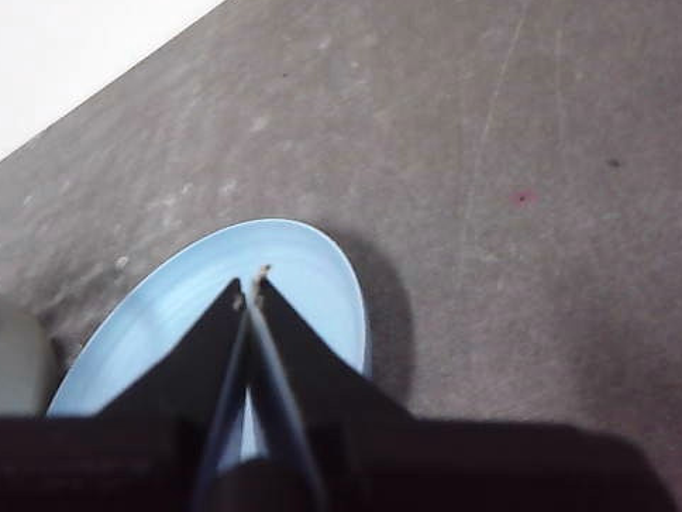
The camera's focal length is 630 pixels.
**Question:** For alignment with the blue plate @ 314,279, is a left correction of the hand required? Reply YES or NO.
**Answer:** NO

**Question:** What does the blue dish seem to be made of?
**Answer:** It seems to be made of smooth plastic or glazed ceramic.

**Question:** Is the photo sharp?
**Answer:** No, it looks rather soft and grainy.

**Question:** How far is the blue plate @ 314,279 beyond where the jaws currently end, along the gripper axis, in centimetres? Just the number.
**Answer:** 15.4

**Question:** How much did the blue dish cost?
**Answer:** Can't tell from the photo.

